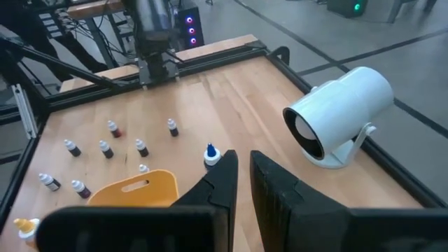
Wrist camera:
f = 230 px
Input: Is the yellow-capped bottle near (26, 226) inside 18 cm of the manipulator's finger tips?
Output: No
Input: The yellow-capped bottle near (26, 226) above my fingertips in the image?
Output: No
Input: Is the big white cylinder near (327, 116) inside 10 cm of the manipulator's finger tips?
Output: No
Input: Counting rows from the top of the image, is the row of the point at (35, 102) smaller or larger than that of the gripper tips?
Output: Smaller
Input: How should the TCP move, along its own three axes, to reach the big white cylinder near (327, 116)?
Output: Right: 15.0 cm / down: 5.5 cm / forward: 23.9 cm
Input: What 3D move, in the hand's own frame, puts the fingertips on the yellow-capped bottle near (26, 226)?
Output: Left: 27.9 cm / down: 18.3 cm / forward: 14.5 cm
